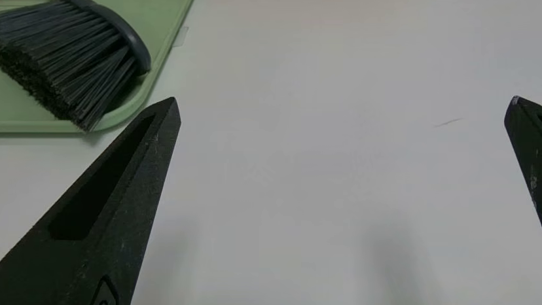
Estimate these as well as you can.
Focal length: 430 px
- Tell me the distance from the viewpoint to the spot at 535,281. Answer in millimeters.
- The spot at 535,281 sits about 187 mm away.
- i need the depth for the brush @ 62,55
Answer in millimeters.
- Around 252 mm.
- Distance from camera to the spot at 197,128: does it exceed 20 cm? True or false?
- true
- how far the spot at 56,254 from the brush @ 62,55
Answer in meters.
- It comes to 0.211 m.
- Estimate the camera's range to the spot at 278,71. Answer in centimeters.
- Depth: 31.3 cm.
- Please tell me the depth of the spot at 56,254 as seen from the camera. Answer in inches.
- Somewhere near 2.9 in.
